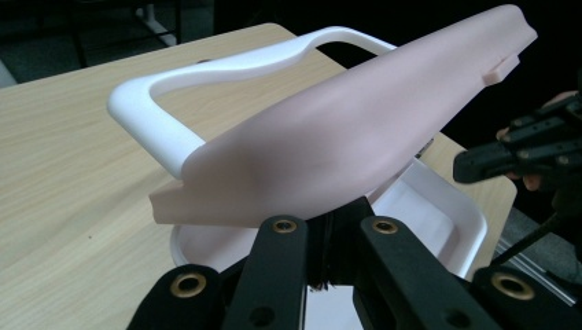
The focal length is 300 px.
Query: is the camera less than 3 centimeters away from the point at [363, 91]
Return a boolean.
Result: False
Query: Quick sanity check: the point at [132, 161] more than 66 centimeters out from the camera? Return a boolean.
Result: False
Query: Which one's further back, the point at [24, 252] or the point at [103, 204]?
Result: point at [103, 204]
Query: Estimate depth: the point at [113, 285]. In cm, please.
Result: 27.2
Query: What's the z-distance of the point at [450, 200] from the camera in cm?
Result: 27.1
Query: What's the camera depth reading for the point at [47, 206] in cm?
Result: 30.3
